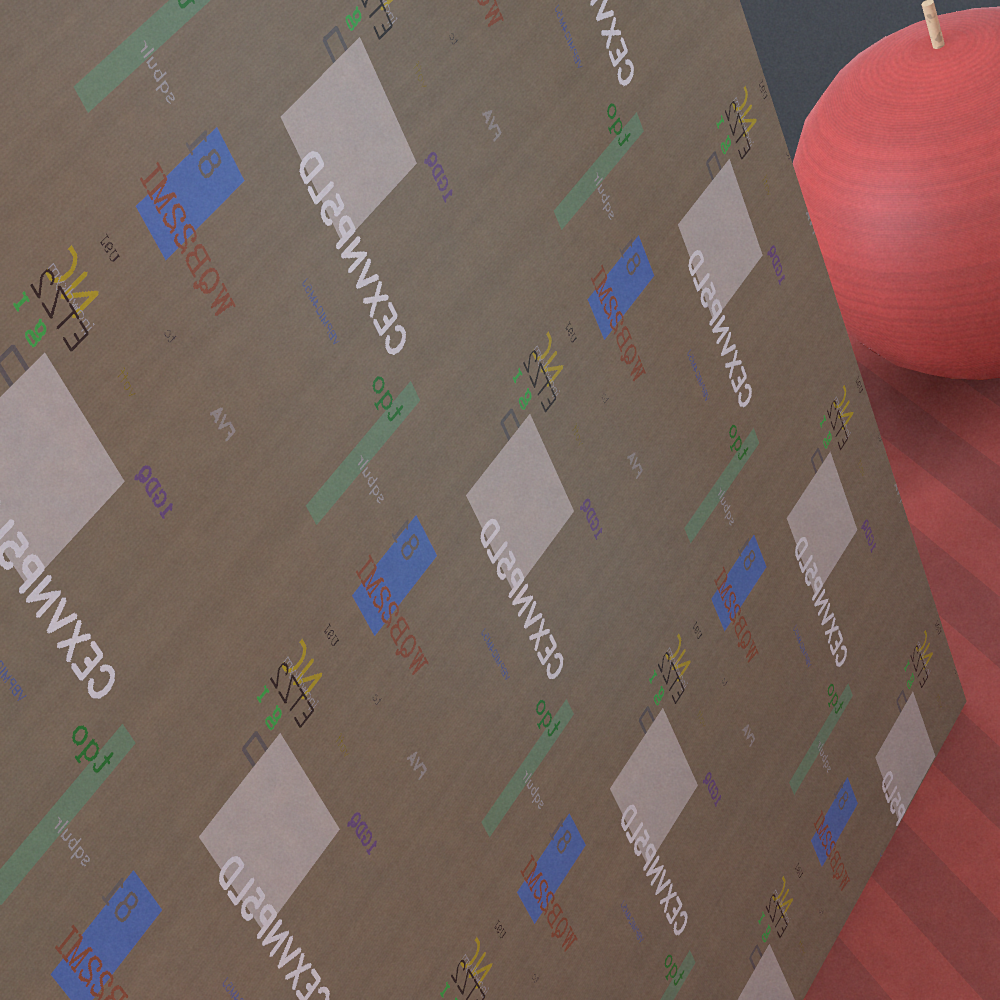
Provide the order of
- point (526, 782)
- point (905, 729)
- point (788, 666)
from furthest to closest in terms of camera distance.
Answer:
1. point (905, 729)
2. point (788, 666)
3. point (526, 782)

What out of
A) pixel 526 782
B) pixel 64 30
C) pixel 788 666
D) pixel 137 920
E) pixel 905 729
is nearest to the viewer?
pixel 64 30

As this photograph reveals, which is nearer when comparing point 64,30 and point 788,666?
point 64,30

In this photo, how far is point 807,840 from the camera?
35.2cm

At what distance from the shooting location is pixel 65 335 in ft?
0.70

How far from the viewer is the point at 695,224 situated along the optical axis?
0.30 meters

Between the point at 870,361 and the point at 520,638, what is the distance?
0.748ft

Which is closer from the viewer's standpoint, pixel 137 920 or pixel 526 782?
pixel 137 920

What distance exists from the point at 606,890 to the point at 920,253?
174 millimetres

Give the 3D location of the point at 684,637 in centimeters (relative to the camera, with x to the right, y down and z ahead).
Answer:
(2.8, 2.1, 31.4)

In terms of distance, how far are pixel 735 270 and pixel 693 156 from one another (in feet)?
0.07

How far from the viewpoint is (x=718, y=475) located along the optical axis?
317 mm

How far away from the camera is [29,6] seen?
20.6cm

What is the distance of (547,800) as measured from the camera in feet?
0.95

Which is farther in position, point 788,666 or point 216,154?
point 788,666

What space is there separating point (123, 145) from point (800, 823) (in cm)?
18.5

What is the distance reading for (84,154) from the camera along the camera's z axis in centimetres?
21.3

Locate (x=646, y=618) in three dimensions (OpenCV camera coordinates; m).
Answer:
(0.022, 0.017, 0.306)

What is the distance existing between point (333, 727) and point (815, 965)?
14.0cm

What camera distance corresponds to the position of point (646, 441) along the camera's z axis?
0.30 m

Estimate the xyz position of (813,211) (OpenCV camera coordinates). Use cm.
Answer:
(6.7, -6.1, 44.1)

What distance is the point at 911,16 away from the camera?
7.498 ft

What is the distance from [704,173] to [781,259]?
0.03 meters
